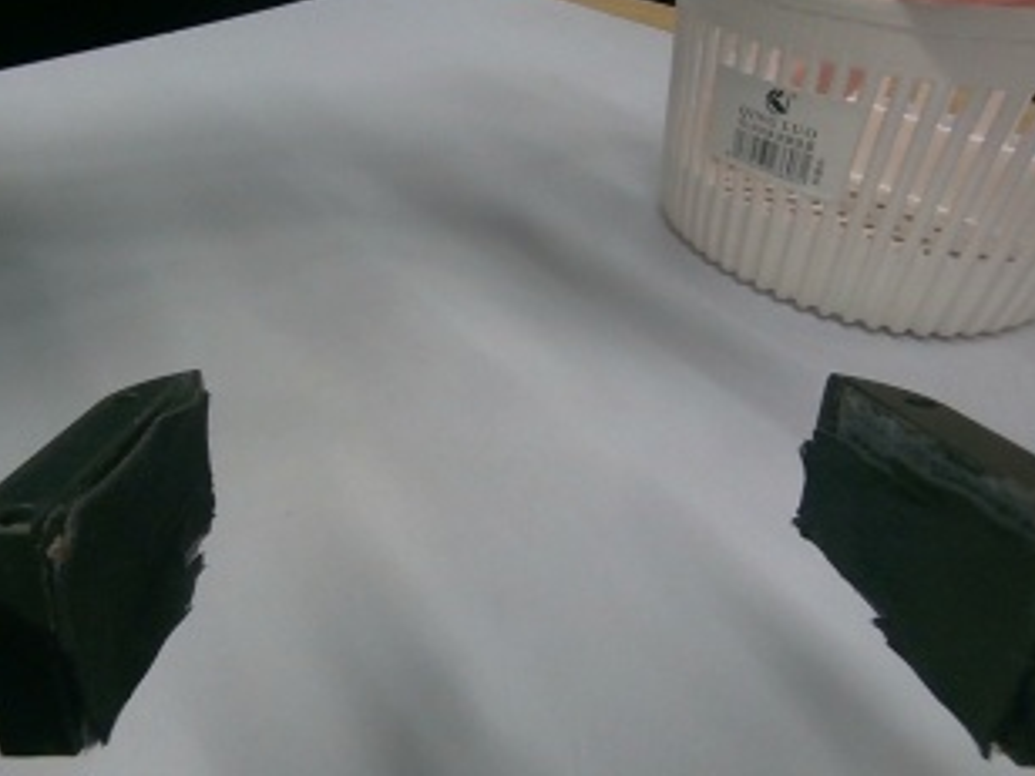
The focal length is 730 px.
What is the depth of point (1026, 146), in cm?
18.5
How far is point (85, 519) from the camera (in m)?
0.066
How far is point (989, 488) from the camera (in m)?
0.067
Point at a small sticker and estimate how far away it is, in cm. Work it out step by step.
Pixel: (788, 129)
Endpoints: (770, 171), (793, 91)
Apparent size = √((793 - 770)² + (171 - 91)²) = 83 px
Real size ≈ 2.4 cm
Distance = focal length × real size / apparent size = 730 × 2.4 / 83 = 21.1 cm
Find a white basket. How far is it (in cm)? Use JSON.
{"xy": [905, 139], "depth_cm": 19.5}
